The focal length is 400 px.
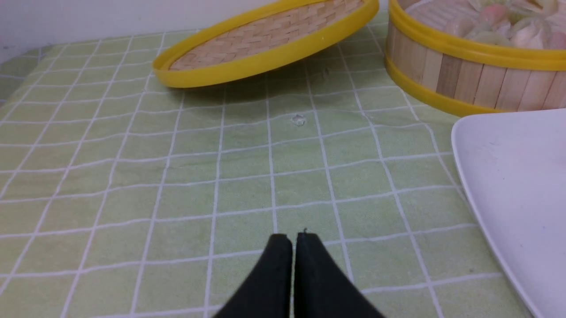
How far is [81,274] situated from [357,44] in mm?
399

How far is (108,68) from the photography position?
1.711ft

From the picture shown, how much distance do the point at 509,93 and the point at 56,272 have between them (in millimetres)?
387

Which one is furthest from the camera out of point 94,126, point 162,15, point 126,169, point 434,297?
point 162,15

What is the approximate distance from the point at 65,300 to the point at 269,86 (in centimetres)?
28.7

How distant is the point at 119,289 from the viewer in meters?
0.271

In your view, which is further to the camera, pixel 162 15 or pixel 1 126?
pixel 162 15

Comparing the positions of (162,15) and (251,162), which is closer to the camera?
(251,162)

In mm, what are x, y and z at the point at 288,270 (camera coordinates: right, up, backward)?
(1, -25, -93)

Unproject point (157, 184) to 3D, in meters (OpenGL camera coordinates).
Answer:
(-0.110, -0.018, -0.346)

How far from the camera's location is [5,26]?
0.572 metres

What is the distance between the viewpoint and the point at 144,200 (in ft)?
1.093

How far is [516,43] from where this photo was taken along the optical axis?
0.385 metres

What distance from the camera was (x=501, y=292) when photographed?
242 millimetres

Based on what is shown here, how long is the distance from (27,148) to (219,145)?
198 mm

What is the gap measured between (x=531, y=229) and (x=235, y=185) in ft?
0.722

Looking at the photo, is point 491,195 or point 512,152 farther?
point 512,152

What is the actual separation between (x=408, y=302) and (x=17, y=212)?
1.034 feet

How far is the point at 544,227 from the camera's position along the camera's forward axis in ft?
0.893

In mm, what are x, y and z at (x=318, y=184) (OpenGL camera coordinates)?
(28, -17, -328)

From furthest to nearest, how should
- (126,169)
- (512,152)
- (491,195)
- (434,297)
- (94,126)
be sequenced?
(94,126) → (126,169) → (512,152) → (491,195) → (434,297)

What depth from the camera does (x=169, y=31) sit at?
59.2cm

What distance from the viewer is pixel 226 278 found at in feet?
0.886
